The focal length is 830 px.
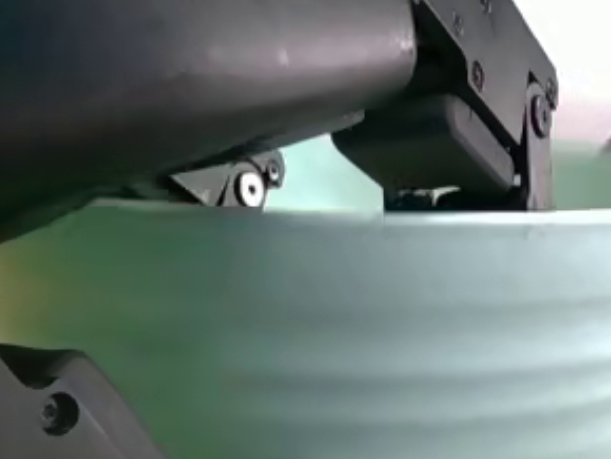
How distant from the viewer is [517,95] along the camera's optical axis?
0.151m

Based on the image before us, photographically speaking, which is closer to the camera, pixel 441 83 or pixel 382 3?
pixel 382 3

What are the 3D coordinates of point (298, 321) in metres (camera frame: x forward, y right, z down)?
(0.137, -0.001, 0.015)

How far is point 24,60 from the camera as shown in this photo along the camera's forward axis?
0.077 meters

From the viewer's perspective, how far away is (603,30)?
2.127 meters

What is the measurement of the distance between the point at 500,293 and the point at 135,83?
0.074 m

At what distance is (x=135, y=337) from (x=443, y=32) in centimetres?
7.4

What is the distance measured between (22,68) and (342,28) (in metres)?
0.038

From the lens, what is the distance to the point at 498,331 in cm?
13.5

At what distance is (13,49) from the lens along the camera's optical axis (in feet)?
0.249

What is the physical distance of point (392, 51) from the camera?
10.7 centimetres

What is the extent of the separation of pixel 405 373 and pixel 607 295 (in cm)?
3.8

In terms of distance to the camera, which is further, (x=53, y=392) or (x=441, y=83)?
(x=441, y=83)

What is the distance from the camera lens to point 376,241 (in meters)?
0.134

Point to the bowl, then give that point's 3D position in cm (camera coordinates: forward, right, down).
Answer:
(403,413), at (14.0, 1.7, 3.2)

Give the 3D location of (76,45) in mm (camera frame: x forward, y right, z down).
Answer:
(79, -20, -16)

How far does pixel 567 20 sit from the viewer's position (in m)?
2.068
